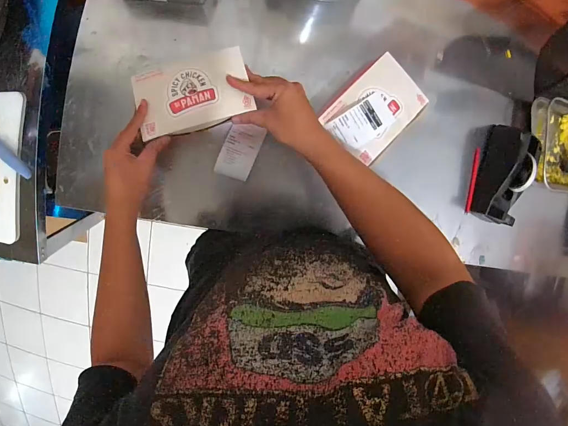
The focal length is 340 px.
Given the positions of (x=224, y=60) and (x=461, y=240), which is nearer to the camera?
(x=224, y=60)

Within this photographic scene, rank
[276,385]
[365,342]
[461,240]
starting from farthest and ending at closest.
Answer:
[461,240] > [365,342] > [276,385]

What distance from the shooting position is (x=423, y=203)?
6.755 feet

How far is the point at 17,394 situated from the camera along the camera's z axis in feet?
4.967

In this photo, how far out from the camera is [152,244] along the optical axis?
139.1 cm

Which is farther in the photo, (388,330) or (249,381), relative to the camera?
(388,330)

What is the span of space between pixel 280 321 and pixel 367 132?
34.4cm

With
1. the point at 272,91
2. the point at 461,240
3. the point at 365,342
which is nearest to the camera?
the point at 365,342

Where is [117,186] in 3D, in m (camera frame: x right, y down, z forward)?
(-0.229, -0.039, 0.429)

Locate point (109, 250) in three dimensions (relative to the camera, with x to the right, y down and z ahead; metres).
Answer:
(-0.241, 0.051, 0.426)

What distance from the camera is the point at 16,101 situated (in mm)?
470

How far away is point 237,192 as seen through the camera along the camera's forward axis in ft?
1.852

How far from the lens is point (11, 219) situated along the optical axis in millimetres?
505

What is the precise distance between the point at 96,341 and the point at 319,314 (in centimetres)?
31.4

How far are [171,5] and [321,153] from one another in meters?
0.400

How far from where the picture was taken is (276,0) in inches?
24.52

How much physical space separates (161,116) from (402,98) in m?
0.375

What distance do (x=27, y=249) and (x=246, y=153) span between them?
1.541 ft

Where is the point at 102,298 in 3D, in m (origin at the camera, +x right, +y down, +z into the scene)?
(-0.248, 0.117, 0.409)

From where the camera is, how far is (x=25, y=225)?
51.9cm

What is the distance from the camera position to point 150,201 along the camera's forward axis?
1.788 feet

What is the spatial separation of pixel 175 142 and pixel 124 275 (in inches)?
9.23

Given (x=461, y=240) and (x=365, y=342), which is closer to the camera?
(x=365, y=342)
